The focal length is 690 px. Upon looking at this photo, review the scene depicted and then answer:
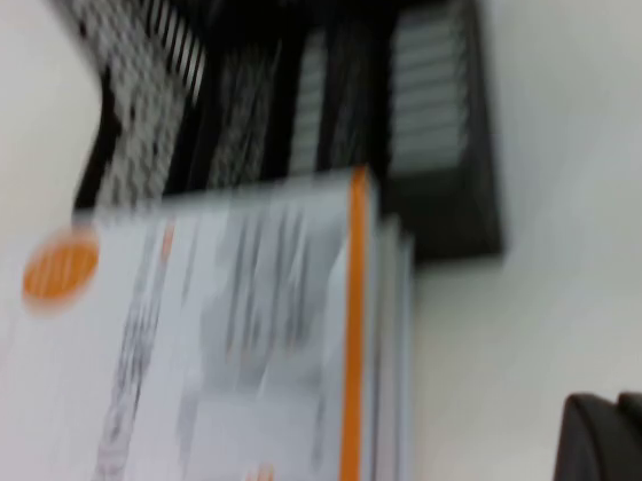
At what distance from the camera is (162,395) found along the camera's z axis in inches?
13.00

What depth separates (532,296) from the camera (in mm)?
399

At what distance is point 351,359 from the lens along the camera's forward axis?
302 millimetres

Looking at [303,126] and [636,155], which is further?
[303,126]

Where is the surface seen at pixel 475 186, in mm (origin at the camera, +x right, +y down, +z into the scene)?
(79, -28, 355)

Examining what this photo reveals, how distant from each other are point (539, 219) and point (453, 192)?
9.3 centimetres

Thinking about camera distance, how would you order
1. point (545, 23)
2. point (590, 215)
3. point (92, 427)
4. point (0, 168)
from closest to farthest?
point (92, 427), point (590, 215), point (545, 23), point (0, 168)

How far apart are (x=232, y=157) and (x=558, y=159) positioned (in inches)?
8.88

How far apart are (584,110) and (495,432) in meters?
0.227

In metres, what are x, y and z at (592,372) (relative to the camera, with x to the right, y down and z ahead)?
(0.142, 0.069, 0.361)

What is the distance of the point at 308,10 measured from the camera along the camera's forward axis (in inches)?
21.99

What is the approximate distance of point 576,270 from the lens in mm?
397

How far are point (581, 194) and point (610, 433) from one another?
1.160 feet

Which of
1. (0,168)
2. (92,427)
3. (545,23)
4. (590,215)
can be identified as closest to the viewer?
(92,427)

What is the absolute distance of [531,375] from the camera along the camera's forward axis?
14.69 inches

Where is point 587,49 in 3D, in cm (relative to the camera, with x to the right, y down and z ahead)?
(18.7, -13.4, 49.1)

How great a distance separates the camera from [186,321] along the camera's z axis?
1.143 ft

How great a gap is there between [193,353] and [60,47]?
0.433 metres

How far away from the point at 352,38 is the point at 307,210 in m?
0.199

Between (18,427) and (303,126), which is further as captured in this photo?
(303,126)

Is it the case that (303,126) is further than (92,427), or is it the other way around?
(303,126)

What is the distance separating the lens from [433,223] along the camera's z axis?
389 mm

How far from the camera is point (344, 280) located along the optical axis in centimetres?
32.5
